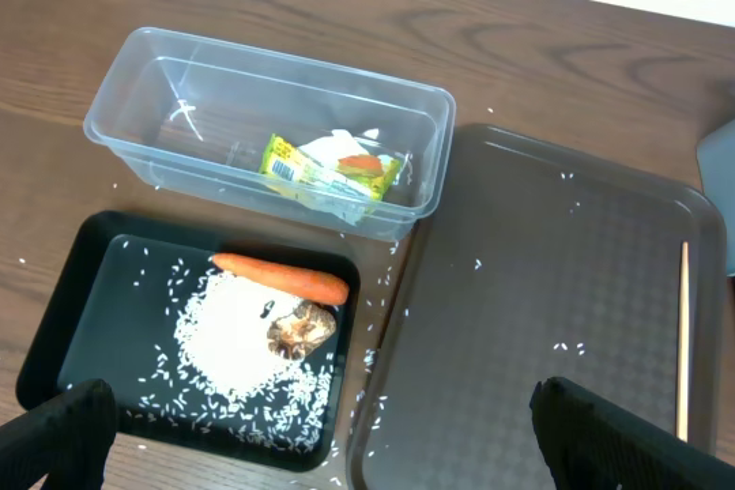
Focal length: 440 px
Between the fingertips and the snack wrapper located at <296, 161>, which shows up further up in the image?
The snack wrapper located at <296, 161>
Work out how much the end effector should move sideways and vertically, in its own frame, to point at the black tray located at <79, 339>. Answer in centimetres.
Left by 23.4 centimetres, down by 19.1 centimetres
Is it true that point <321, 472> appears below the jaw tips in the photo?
Yes
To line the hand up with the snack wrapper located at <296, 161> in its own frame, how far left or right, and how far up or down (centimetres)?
Left by 3.1 centimetres, down by 4.4 centimetres
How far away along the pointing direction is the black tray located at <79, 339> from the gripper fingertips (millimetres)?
263 millimetres
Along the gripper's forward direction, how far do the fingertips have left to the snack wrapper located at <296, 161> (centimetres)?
35.3 centimetres
